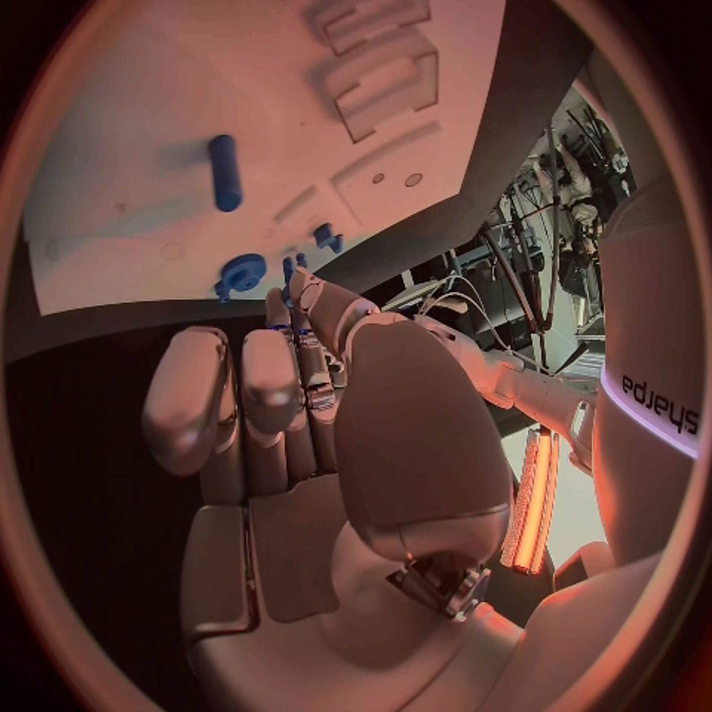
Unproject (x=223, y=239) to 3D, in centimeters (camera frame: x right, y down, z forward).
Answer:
(-12.8, -9.4, 16.5)

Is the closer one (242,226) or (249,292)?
(242,226)

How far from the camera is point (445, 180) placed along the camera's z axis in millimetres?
214

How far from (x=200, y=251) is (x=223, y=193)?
0.403ft

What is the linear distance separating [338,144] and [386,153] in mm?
47

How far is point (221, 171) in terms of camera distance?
0.250ft

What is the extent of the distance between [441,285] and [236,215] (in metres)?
1.536

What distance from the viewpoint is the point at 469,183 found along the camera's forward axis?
236 millimetres

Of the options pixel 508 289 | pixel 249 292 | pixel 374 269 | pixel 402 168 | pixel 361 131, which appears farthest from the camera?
pixel 508 289

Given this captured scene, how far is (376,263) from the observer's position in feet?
1.561

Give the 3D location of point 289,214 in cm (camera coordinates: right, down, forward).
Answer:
(-6.3, -11.8, 18.4)

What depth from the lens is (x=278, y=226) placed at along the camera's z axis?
0.631 feet

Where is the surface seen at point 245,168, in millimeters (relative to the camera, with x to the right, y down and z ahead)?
(-77, -110, 110)

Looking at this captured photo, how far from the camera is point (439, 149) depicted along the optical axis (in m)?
0.154

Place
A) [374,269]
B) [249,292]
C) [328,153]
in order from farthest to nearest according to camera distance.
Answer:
[374,269], [249,292], [328,153]

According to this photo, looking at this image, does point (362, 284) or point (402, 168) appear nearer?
point (402, 168)

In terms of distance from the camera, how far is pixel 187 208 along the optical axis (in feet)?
0.357

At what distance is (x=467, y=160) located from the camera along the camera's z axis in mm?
181

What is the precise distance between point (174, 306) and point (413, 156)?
0.343 m

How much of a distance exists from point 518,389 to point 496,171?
39.4cm

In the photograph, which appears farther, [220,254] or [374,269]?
[374,269]

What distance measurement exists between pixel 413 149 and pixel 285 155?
11.8 centimetres

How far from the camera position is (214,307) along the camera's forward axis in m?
0.306
